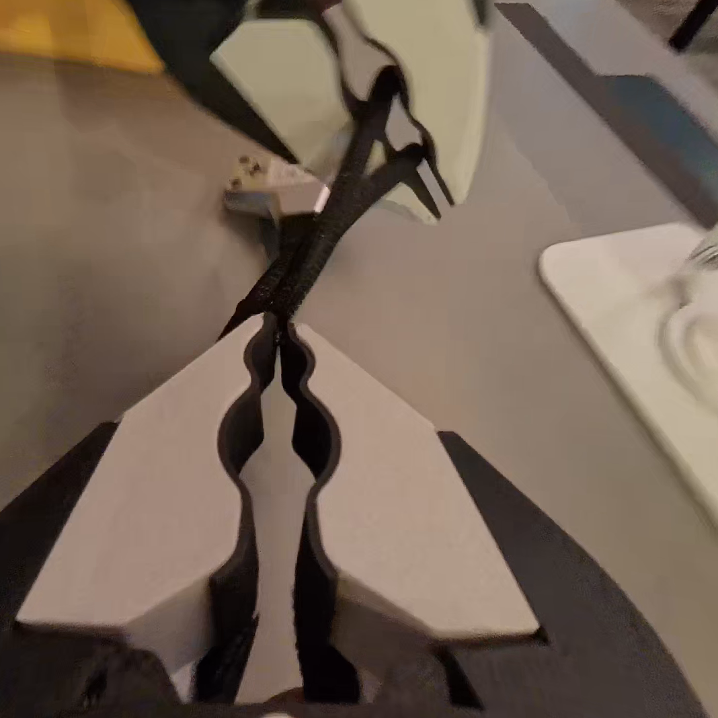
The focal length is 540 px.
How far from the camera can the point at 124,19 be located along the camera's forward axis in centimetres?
35.1

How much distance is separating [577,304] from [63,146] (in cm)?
33.9

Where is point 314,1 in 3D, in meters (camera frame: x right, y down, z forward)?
(-0.014, -0.096, 0.149)

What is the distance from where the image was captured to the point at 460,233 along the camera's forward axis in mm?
383

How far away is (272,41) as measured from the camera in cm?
14.8

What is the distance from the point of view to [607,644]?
0.067 m

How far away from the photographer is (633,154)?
0.506 metres

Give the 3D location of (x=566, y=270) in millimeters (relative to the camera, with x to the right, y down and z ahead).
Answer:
(132, -58, 387)

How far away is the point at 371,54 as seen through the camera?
48.4 centimetres

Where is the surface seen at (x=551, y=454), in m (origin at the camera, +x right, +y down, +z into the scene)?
(0.098, 0.051, 0.303)

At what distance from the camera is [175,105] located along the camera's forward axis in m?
0.373

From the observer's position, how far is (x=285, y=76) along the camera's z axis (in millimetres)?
155

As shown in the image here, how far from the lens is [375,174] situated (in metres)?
0.175

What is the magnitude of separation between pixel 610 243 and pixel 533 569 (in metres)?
0.389
